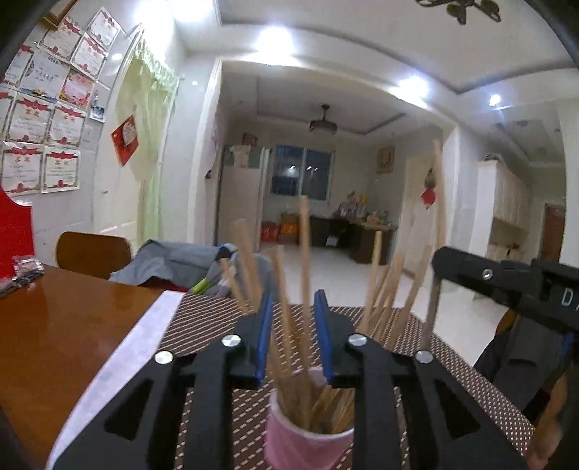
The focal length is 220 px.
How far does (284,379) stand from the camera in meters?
0.149

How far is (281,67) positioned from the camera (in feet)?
5.933

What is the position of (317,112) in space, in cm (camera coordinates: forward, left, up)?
(360.3, -48.4, 236.4)

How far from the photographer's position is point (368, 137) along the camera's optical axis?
13.865 ft

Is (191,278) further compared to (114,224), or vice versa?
(114,224)

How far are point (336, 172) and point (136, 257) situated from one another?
477.3 centimetres

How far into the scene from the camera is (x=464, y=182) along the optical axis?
7.547 ft

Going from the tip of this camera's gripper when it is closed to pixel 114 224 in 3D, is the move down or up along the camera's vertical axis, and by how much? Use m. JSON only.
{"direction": "up", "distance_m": 0.160}

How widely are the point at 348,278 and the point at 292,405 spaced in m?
2.938

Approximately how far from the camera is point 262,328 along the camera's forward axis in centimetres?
9.1

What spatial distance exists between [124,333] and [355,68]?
273.1 centimetres

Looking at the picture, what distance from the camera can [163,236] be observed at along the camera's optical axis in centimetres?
193.2

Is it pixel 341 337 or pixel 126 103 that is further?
pixel 126 103

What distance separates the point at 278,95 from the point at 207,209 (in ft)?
7.142

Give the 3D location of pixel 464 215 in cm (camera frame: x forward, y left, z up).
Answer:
(239.5, -240.3, 35.4)

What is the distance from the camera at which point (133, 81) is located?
36.26 inches

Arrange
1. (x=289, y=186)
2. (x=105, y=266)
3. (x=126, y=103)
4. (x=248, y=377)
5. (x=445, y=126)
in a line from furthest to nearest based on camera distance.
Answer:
(x=289, y=186) > (x=445, y=126) > (x=126, y=103) > (x=105, y=266) > (x=248, y=377)

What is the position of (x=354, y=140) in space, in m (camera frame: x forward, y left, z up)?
(4.664, -1.470, 2.335)

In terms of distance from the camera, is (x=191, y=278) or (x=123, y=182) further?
(x=123, y=182)

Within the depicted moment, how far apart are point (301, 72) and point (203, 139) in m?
1.274

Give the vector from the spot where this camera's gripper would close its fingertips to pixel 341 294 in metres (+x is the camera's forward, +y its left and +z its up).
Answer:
(2.262, -0.555, -0.565)

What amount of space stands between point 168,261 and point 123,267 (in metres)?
0.197

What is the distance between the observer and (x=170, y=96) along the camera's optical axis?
1529 millimetres

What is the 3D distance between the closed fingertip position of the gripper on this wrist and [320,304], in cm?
2.8

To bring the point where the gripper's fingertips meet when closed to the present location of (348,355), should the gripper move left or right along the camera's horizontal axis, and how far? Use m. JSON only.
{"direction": "right", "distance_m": 0.022}

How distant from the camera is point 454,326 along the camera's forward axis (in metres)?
1.674

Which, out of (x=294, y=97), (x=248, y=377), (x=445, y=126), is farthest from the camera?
(x=294, y=97)
